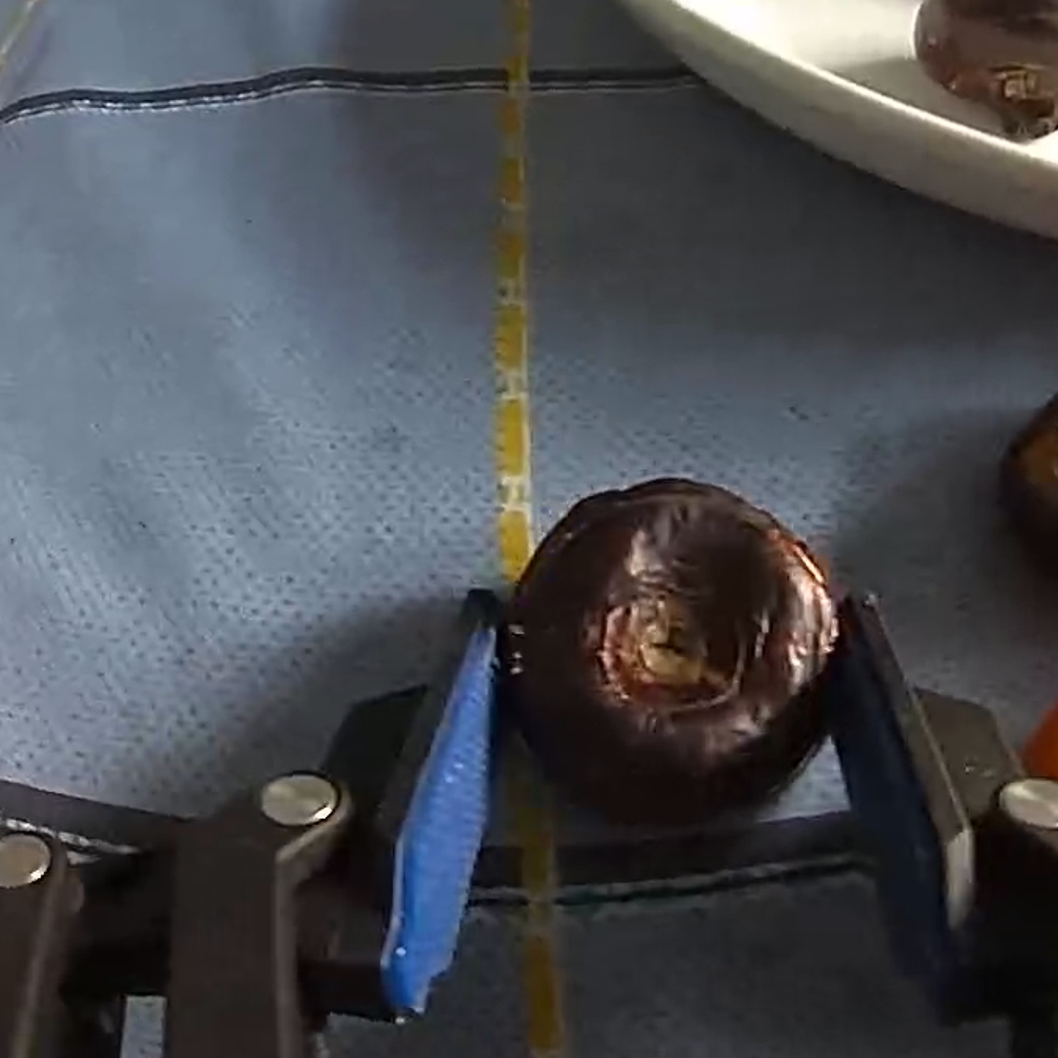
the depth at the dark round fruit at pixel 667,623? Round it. about 11 cm
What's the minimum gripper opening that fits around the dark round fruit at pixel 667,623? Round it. about 4 cm
